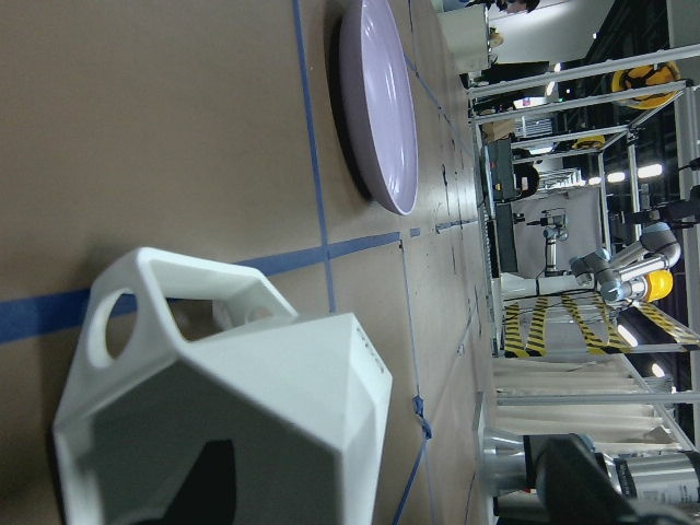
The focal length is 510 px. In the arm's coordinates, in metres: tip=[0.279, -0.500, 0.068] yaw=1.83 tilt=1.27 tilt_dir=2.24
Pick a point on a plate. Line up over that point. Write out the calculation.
Plate: at (375, 90)
Going straight down, the gripper lands at: (380, 445)
Gap right in the picture: about 0.238 m
Gap up in the picture: about 0.308 m
Picture right, in the arm's axes = (cos(yaw), sin(yaw)) = (cos(1.83), sin(1.83)) = (-0.256, 0.967)
Picture up, in the arm's axes = (-sin(yaw), cos(yaw)) = (-0.967, -0.256)
Move = gap right * picture right + gap up * picture up = 0.238 * (-0.256, 0.967) + 0.308 * (-0.967, -0.256) = (-0.359, 0.151) m
Goal = tip + move = (0.279, -0.500) + (-0.359, 0.151) = (-0.080, -0.349) m
Length of the move = sqrt((-0.359)^2 + 0.151^2) = 0.389 m
Lined up already (within 0.02 m)? 0.389 >= 0.02, so no
